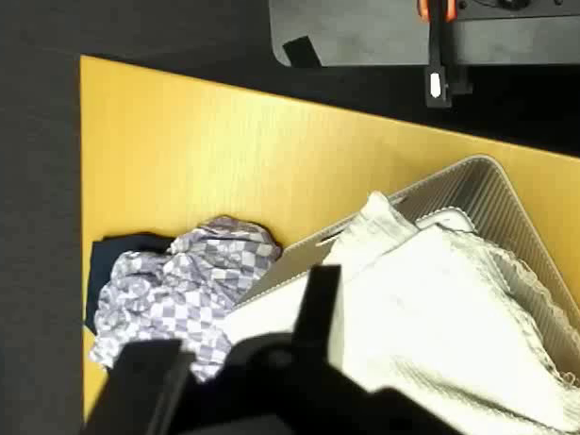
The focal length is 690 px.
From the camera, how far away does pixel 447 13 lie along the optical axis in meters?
0.550

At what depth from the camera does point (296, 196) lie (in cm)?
78.8

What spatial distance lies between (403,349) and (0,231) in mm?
1646

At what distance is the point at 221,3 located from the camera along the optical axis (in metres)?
1.563

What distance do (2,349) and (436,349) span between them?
182.9 centimetres

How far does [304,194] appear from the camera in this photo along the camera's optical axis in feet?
2.570

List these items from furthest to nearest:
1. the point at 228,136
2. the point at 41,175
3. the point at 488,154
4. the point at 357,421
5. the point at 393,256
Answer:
the point at 41,175
the point at 228,136
the point at 488,154
the point at 393,256
the point at 357,421

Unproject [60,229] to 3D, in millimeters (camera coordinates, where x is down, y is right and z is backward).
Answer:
(32, -578, -1918)

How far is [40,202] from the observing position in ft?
6.295

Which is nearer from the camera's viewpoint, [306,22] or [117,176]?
[306,22]

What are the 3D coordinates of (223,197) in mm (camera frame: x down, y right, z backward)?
(-23, -74, -826)

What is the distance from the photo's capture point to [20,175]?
192.0cm

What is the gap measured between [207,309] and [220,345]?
0.041 m

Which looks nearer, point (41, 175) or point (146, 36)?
point (146, 36)

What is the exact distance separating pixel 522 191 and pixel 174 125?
400 mm

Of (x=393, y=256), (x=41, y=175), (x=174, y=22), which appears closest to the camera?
(x=393, y=256)

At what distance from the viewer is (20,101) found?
6.079ft

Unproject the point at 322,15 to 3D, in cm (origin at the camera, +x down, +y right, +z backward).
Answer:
(-18.0, 3.0, -62.1)

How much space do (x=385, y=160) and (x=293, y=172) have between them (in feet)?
0.352

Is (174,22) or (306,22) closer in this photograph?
(306,22)

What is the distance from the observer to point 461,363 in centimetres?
58.3

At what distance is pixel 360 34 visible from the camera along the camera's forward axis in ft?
2.002

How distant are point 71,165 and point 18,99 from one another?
0.205 m
